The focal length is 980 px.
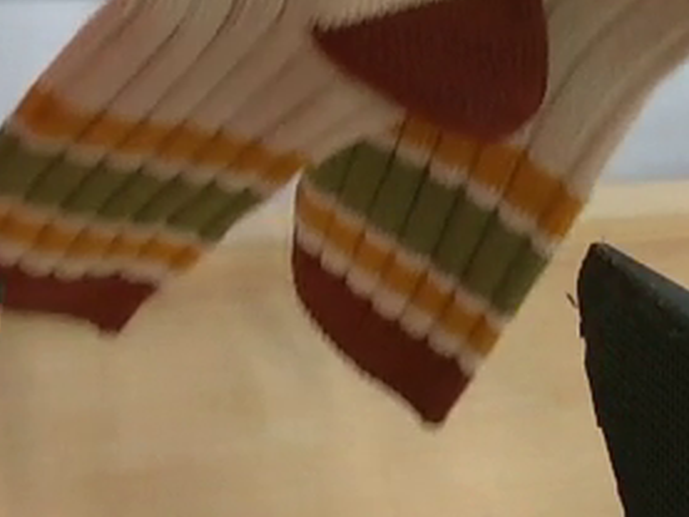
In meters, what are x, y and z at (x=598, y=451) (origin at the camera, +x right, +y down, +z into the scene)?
(0.100, 0.075, 0.403)

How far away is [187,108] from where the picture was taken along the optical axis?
213 mm

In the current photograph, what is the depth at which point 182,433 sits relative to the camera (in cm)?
35.5

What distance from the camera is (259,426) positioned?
0.365 metres

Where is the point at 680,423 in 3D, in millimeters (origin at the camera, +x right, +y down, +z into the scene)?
(38, 18, 115)

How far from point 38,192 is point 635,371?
0.169 m

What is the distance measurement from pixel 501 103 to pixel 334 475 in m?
0.211

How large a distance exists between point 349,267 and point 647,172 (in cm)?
26.2

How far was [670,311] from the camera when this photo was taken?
0.123 m

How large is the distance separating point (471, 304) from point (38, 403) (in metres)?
0.168

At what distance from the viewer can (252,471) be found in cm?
35.8

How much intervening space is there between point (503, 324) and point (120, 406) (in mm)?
155

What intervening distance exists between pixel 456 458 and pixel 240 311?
9.9 cm

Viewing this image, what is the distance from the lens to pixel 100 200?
0.247 m

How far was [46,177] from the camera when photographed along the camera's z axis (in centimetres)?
24.3

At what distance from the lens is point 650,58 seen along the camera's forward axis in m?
0.181

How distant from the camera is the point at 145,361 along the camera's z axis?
360 mm

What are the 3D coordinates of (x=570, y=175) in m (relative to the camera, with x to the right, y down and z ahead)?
(0.048, -0.018, 0.210)
